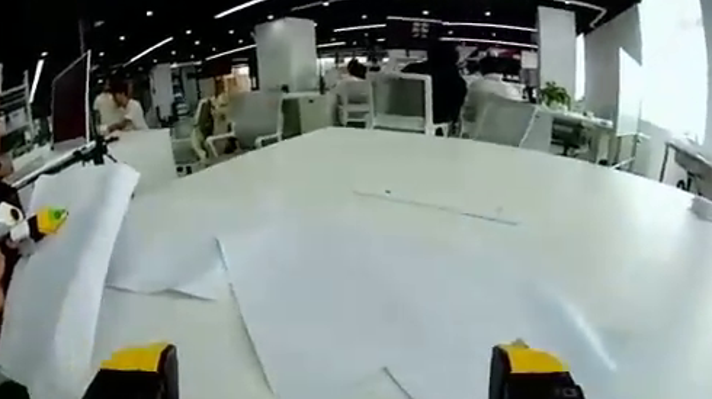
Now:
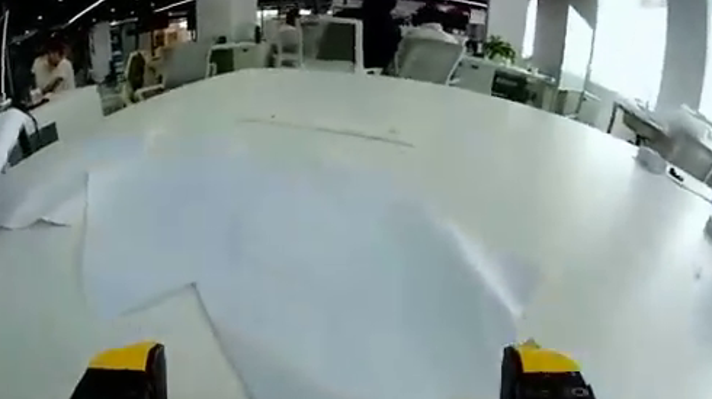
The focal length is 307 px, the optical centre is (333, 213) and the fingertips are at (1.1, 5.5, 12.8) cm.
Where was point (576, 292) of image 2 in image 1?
[654, 350]
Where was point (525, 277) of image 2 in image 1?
[618, 340]
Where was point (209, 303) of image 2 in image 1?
[406, 384]
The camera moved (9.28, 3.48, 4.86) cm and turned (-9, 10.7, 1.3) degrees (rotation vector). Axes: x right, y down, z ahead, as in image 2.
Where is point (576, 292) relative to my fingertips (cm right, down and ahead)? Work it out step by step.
Match in image 1: (654, 350)
Lens distortion: too large to triangulate
Estimated depth ≈ 17.3 cm
Right of the camera ≈ 18.5 cm
Down from the camera ≈ 6.0 cm
From the fingertips = (right, down, depth) - fingertips = (18.5, 6.0, 17.3) - (1.1, 5.5, 12.8) = (17.4, 0.5, 4.5) cm
Between the fingers? no
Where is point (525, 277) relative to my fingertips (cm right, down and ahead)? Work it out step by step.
Match in image 1: (618, 340)
Lens distortion: too large to triangulate
Estimated depth ≈ 19.1 cm
Right of the camera ≈ 14.2 cm
Down from the camera ≈ 4.8 cm
From the fingertips = (right, down, depth) - fingertips = (14.2, 4.8, 19.1) - (1.1, 5.5, 12.8) = (13.1, -0.7, 6.3) cm
Between the fingers? no
